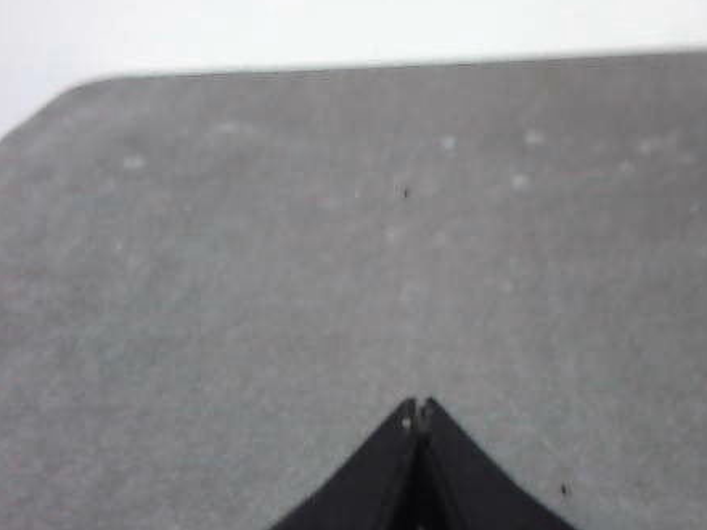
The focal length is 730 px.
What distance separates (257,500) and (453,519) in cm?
21.1

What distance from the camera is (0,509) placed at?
296 millimetres

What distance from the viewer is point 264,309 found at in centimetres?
39.1

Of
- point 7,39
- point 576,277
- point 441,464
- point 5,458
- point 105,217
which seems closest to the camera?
point 441,464

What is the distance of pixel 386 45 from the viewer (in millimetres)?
713

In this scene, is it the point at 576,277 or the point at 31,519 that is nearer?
the point at 31,519

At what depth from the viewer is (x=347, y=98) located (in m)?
0.65

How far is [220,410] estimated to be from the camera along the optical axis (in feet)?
1.08

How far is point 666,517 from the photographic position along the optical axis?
254 mm

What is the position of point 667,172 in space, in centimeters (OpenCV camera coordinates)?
(21.2, -6.3, 47.8)

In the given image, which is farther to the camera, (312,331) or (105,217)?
(105,217)

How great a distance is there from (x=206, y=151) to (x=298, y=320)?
24.5 centimetres

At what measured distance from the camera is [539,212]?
44.8cm

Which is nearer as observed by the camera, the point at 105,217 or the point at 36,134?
the point at 105,217

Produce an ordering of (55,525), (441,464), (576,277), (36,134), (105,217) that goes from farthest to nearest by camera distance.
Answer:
(36,134) > (105,217) > (576,277) > (55,525) > (441,464)

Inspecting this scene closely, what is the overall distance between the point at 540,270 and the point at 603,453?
0.439 feet

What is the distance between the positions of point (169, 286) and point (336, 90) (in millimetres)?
317

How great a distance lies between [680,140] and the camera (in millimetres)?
518

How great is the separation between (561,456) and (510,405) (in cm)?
3.5

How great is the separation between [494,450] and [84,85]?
60.7cm

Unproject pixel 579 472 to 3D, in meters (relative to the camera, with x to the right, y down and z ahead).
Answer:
(0.087, 0.081, 0.276)

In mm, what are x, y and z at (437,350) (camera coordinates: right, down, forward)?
(40, 41, 347)

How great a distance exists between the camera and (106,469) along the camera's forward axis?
307 mm
